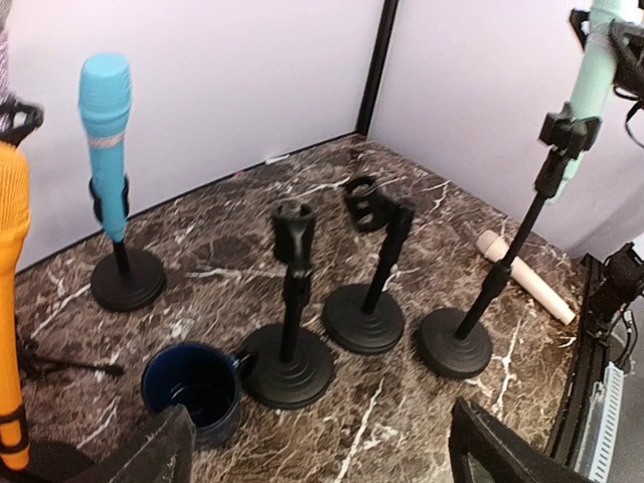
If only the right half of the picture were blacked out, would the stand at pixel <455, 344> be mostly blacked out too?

yes

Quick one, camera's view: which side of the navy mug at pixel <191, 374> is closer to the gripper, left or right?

right

